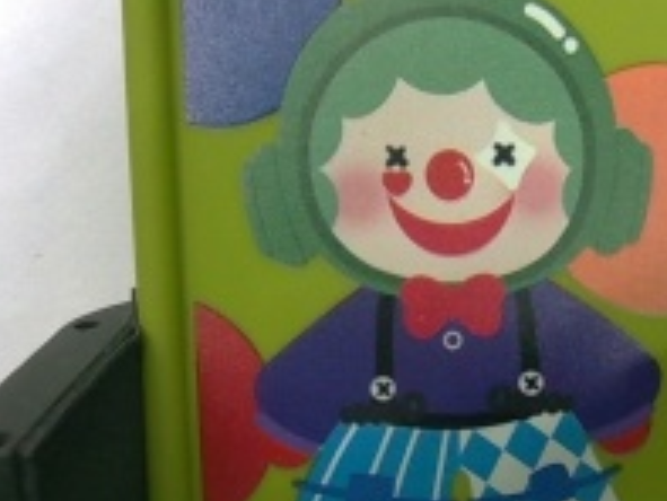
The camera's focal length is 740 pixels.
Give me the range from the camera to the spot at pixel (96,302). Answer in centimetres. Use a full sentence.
In this image, the depth of the spot at pixel (96,302) is roughly 13.4 cm.
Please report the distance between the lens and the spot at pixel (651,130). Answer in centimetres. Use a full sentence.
The spot at pixel (651,130) has a depth from the camera of 7.9 cm.
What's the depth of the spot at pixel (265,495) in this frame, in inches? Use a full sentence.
From the viewpoint of this photo, the spot at pixel (265,495) is 3.2 in away.
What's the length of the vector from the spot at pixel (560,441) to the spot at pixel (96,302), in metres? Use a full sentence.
The direct distance between the spot at pixel (560,441) and the spot at pixel (96,302) works out to 0.087 m.
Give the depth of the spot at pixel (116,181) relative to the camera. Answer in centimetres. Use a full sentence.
The z-distance from the camera to the spot at pixel (116,181) is 14.0 cm.
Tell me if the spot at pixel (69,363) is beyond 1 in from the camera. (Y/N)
Y
